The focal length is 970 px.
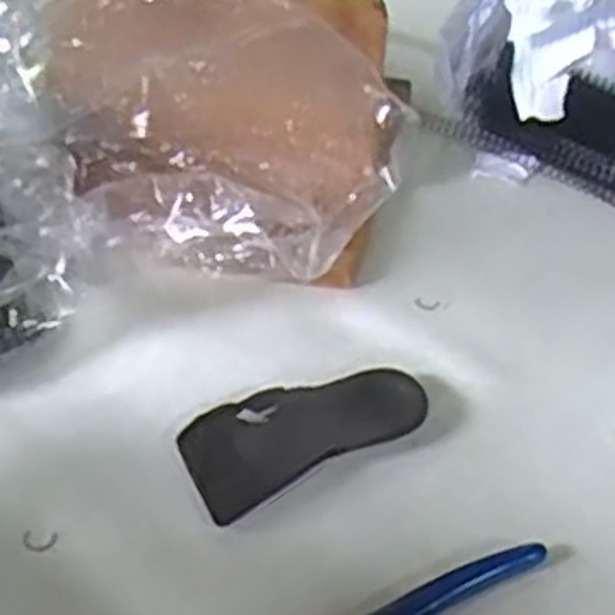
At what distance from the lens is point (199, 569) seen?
43.1 cm

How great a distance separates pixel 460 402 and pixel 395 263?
0.107m

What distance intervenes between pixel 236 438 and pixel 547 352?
0.577 feet

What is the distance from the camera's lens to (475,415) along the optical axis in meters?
0.489

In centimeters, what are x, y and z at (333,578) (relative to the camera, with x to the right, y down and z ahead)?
(1.2, 11.9, 42.4)

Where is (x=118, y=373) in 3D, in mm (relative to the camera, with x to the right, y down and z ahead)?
(-98, 34, 512)

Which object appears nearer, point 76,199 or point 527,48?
point 76,199

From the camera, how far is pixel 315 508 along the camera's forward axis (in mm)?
449

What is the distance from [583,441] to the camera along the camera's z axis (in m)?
0.478

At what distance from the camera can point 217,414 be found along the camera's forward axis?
1.581 ft

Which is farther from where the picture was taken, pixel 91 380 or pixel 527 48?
pixel 527 48

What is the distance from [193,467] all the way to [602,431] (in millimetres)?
204

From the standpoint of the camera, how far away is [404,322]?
1.759ft

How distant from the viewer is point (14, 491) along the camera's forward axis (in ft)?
1.536

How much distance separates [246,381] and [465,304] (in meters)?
0.135

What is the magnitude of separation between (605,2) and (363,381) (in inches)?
11.21

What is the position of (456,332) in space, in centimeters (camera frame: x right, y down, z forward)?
(8.3, 1.4, 53.1)

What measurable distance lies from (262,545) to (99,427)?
110 millimetres

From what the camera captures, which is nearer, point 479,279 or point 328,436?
point 328,436

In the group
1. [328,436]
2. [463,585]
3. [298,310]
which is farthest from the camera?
[298,310]

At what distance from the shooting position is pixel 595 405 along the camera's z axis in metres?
0.494

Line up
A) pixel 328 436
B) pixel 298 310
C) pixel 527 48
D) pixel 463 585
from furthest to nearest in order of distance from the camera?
1. pixel 527 48
2. pixel 298 310
3. pixel 328 436
4. pixel 463 585

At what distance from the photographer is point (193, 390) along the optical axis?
0.501 m
